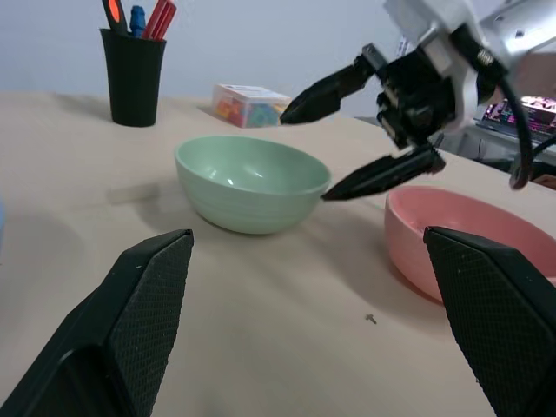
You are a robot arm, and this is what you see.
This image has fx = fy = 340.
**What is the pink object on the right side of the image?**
It is a pink bowl.

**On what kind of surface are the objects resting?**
A light beige tabletop.

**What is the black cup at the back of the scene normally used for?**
It is normally used for holding pens and similar writing tools.

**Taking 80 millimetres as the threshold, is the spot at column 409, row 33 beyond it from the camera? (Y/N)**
Y.

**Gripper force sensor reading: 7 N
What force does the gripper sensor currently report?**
7 N.

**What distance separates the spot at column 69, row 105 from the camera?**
Roughly 540 millimetres.

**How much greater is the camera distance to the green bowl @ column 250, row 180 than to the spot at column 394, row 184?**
Roughly 132 millimetres.

